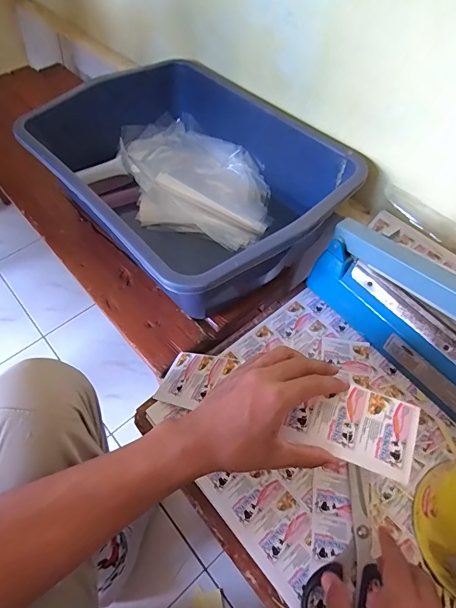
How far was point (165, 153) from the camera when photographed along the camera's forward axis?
803 millimetres

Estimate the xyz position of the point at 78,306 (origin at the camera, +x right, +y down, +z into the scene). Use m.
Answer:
(-0.369, 0.007, 0.946)

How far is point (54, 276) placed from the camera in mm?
1012

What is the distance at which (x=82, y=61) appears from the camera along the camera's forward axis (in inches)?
41.02

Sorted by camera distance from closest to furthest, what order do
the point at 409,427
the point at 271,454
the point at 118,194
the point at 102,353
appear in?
1. the point at 271,454
2. the point at 409,427
3. the point at 118,194
4. the point at 102,353

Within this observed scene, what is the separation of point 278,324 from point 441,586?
0.345m

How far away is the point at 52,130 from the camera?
67.5 cm

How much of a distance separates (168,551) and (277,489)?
0.348 meters

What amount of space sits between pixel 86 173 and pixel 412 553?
753 mm

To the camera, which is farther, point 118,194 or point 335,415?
point 118,194

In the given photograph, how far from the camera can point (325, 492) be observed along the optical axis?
0.442 metres

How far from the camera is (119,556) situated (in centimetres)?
57.2

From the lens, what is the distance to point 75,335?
2.986 ft

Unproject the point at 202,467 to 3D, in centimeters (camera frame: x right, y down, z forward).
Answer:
(-2.1, 13.8, 32.2)

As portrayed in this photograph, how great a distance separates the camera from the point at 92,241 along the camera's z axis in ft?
2.210

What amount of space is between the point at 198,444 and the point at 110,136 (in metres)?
0.659

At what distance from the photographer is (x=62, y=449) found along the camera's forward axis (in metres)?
0.346

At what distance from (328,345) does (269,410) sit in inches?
9.54

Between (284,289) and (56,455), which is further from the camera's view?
(284,289)

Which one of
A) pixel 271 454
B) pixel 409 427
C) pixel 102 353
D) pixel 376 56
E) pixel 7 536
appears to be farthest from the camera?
pixel 102 353

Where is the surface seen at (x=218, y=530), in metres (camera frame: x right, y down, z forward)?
(-0.011, 0.256, 0.432)

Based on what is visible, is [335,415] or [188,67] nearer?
[335,415]

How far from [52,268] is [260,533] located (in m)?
0.861
